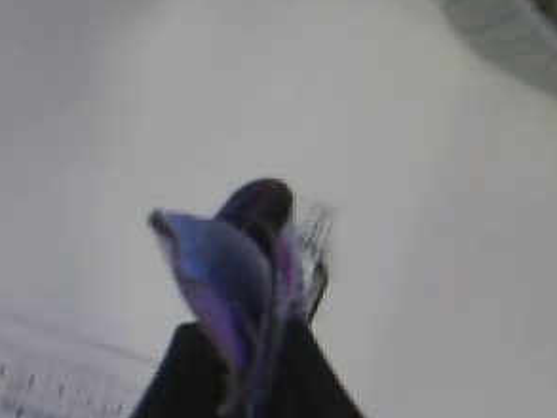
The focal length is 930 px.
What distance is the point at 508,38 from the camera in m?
0.277

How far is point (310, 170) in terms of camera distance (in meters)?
0.324

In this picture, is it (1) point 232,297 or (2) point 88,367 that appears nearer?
(1) point 232,297

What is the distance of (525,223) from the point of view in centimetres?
33.6

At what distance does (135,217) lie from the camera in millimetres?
316

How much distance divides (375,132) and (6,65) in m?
0.128

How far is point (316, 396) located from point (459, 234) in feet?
0.795

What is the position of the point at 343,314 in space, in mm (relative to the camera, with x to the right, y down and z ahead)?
(22, 37, 328)

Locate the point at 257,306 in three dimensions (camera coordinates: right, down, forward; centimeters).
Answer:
(-0.2, 1.0, 9.7)

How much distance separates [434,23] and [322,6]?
40 millimetres

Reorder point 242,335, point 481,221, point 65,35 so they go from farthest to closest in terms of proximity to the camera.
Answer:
point 481,221 → point 65,35 → point 242,335

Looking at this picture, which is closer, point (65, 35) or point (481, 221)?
point (65, 35)

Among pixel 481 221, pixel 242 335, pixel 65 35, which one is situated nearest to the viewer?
pixel 242 335

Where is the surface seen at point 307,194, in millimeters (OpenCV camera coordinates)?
(10, -5, 324)

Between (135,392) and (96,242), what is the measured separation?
52 mm

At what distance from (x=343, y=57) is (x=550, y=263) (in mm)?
104

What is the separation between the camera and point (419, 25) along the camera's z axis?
32.6cm

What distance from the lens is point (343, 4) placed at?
1.057 ft

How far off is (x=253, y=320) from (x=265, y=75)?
23.0 cm

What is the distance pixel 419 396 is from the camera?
33.3 cm

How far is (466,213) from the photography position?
1.091ft

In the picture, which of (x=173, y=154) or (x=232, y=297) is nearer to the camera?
(x=232, y=297)

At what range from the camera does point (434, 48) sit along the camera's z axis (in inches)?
12.90
